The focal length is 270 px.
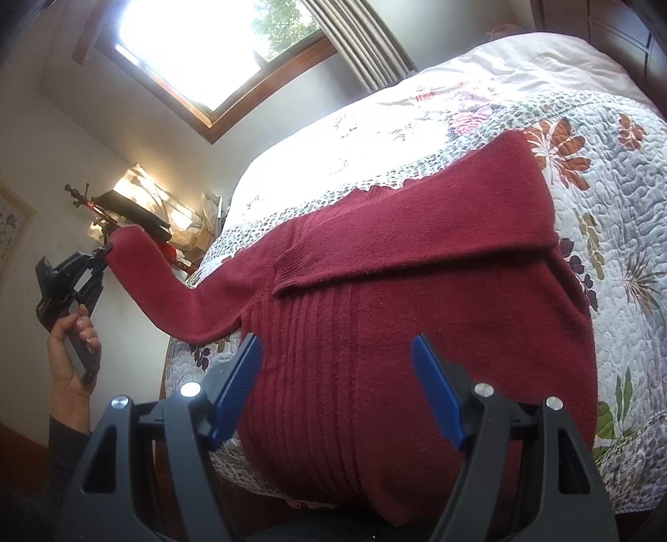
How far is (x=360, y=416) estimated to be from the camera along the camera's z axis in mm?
229

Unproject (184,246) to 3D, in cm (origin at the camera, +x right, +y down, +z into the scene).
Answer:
(-148.9, -24.7, 235.2)

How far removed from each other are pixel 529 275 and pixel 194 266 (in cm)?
266.4

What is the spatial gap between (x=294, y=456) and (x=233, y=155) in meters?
2.37

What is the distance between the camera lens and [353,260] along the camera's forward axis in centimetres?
30.7

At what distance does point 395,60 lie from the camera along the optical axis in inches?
49.18

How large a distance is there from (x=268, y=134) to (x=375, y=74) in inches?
38.67

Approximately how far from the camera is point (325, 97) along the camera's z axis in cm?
163.3

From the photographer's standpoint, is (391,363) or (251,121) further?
(251,121)

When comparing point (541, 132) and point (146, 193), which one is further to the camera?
point (146, 193)

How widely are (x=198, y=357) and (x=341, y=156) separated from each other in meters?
0.83

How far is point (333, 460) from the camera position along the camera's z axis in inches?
9.18

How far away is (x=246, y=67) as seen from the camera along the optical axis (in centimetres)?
152.7

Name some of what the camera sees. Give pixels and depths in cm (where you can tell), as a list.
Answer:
- window (199, 37)
- floral quilt (616, 214)
- dark red knitted sweater (401, 317): 25.3 cm
- cluttered lit shelf (139, 205)

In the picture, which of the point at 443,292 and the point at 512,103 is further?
the point at 512,103

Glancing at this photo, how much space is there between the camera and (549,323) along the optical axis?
177 mm

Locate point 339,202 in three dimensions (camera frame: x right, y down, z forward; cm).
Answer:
(1.1, -12.8, 48.3)

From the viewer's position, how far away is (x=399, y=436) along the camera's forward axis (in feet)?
0.67
